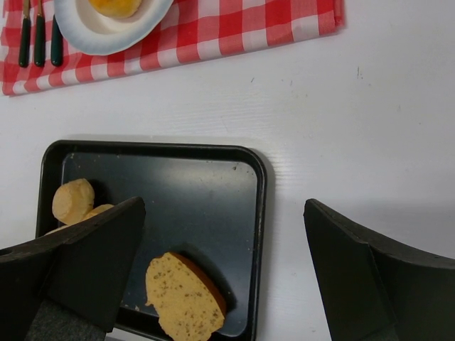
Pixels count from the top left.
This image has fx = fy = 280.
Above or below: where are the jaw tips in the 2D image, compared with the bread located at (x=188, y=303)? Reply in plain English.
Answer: In the 2D image, the jaw tips are above the bread located at (x=188, y=303).
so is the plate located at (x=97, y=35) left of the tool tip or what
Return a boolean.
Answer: True
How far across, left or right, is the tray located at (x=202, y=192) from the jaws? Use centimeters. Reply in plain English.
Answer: Roughly 3.3 centimeters left for the tray.
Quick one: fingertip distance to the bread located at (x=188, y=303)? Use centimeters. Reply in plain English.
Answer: The fingertips are 22.4 centimeters from the bread located at (x=188, y=303).
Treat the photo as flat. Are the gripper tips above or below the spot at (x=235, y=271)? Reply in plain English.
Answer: The gripper tips appear above the spot at (x=235, y=271) in the photo.
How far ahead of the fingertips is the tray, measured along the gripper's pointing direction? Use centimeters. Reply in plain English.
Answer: Looks like 11.8 centimeters.
